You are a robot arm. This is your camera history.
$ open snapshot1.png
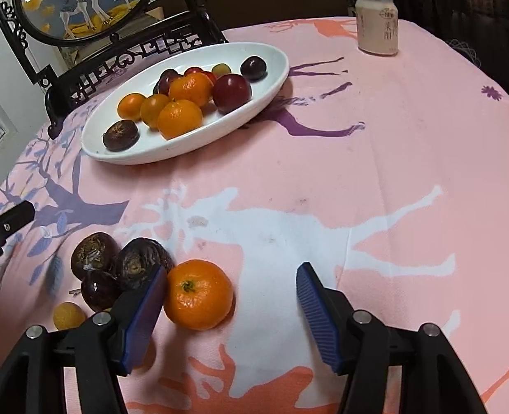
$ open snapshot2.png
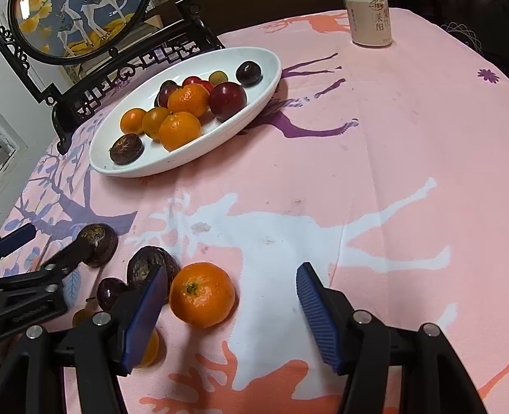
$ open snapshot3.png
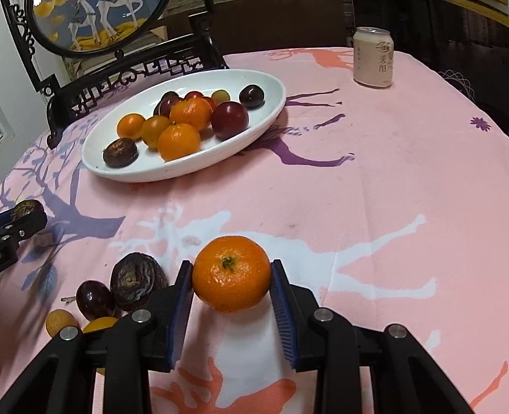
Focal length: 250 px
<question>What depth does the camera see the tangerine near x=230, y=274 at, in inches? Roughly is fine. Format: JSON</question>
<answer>{"value_in": 4}</answer>
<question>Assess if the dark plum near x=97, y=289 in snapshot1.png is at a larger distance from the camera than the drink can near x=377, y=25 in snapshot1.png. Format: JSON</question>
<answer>{"value": false}</answer>
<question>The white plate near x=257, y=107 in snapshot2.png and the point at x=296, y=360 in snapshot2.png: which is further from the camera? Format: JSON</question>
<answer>{"value": "white plate near x=257, y=107 in snapshot2.png"}</answer>
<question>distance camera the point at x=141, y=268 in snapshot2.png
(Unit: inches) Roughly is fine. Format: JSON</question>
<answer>{"value_in": 6}</answer>
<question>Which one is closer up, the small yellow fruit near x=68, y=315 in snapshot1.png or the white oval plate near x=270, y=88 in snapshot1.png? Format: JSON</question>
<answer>{"value": "small yellow fruit"}</answer>
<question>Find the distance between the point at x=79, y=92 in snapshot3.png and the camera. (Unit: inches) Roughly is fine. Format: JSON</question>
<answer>{"value_in": 15}</answer>
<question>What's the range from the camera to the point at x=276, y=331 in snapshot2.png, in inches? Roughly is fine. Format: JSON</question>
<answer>{"value_in": 5}</answer>
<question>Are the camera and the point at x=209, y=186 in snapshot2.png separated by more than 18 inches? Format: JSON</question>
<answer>{"value": false}</answer>
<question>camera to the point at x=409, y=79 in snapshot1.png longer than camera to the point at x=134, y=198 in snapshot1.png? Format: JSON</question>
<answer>{"value": true}</answer>
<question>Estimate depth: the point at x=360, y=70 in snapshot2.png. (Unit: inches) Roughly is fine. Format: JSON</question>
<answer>{"value_in": 10}</answer>
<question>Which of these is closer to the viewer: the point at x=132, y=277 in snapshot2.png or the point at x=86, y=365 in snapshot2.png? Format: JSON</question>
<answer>{"value": "point at x=86, y=365 in snapshot2.png"}</answer>
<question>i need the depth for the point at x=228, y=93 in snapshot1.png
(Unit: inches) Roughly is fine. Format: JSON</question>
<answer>{"value_in": 8}</answer>
